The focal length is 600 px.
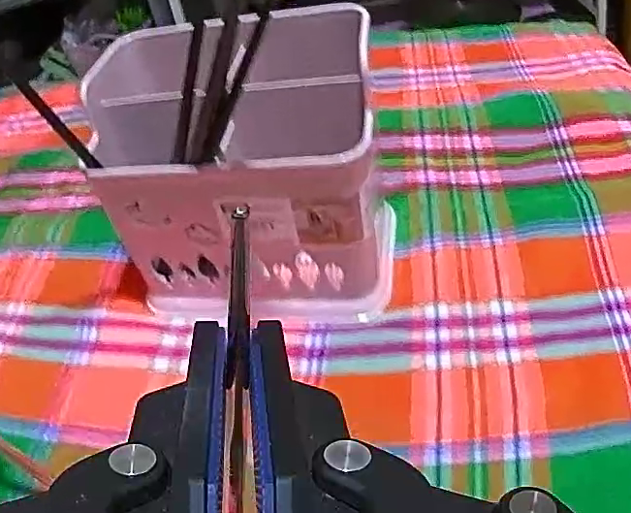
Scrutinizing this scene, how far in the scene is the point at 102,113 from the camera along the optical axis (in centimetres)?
30.0

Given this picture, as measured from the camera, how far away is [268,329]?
117mm

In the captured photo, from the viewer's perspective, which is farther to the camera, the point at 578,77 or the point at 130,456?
the point at 578,77

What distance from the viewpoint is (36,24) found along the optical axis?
1.352 m

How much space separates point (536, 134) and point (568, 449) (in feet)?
0.794

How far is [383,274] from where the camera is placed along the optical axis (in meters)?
0.339

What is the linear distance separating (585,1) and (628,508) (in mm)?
1404

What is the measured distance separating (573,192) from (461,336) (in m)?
0.132

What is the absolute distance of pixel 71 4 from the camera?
129.6 centimetres

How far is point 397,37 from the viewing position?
22.92 inches

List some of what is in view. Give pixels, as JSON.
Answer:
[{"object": "thin dark chopstick", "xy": [237, 268]}]

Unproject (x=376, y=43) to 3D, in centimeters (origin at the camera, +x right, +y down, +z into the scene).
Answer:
(6.6, -21.3, 57.7)

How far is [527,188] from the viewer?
14.57 inches

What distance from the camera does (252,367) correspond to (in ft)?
0.347

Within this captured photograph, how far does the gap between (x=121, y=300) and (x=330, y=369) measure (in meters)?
0.143

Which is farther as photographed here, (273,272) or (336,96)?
(273,272)

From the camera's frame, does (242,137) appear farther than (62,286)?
No

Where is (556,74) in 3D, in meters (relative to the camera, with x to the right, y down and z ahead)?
(0.220, -0.155, 0.486)
